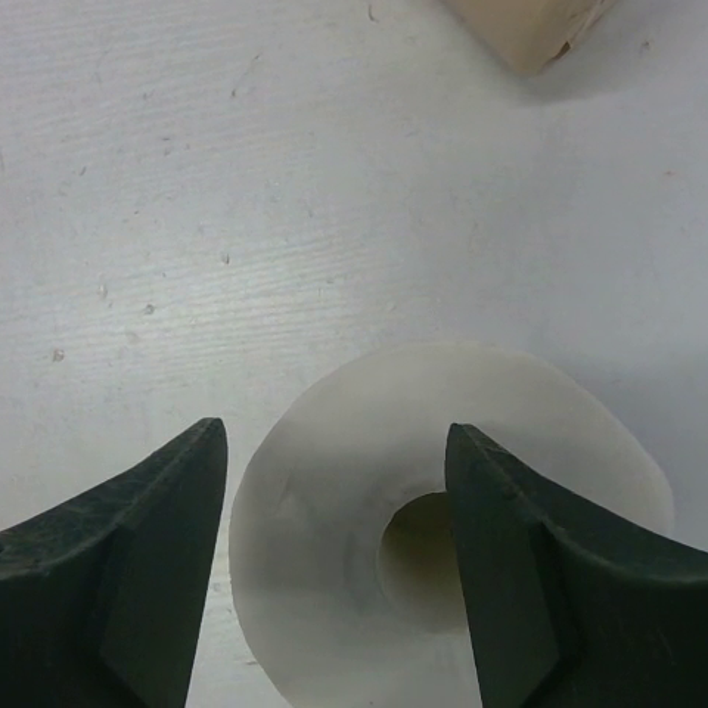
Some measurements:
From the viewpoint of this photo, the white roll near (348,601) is 6.3 inches away.
